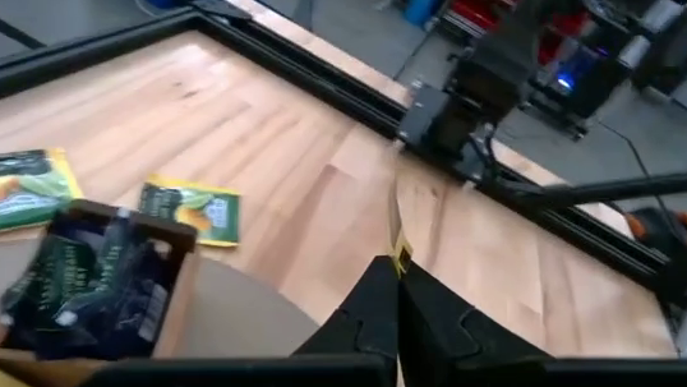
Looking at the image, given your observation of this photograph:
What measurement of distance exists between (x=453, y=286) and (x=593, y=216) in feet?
1.201

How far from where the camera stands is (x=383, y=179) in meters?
0.482

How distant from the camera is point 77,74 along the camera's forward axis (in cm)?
40.3

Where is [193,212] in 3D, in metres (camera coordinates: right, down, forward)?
(-0.120, 0.016, 0.335)

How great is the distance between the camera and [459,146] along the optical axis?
53.3 centimetres

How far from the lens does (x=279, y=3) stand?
2.965 metres

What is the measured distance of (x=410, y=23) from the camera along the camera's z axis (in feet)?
12.395

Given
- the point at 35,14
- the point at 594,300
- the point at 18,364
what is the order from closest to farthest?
the point at 18,364, the point at 594,300, the point at 35,14

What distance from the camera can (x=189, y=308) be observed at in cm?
27.9

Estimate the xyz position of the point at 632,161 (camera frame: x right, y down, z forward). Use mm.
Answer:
(2591, -286, 3600)

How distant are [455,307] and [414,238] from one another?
0.358 m

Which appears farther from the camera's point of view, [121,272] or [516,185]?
[516,185]

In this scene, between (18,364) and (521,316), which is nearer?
(18,364)

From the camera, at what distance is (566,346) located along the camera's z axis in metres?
0.401

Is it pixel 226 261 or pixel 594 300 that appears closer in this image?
pixel 226 261

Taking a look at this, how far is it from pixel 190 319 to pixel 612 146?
4307mm

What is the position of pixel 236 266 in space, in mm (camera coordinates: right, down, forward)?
(-82, 56, 318)

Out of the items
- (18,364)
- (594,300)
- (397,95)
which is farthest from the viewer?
(397,95)

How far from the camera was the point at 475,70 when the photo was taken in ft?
1.510

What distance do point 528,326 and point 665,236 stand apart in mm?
1371

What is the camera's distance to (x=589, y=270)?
1.709ft

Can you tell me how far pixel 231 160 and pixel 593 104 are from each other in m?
3.846

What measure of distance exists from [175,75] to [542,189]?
1.543 feet
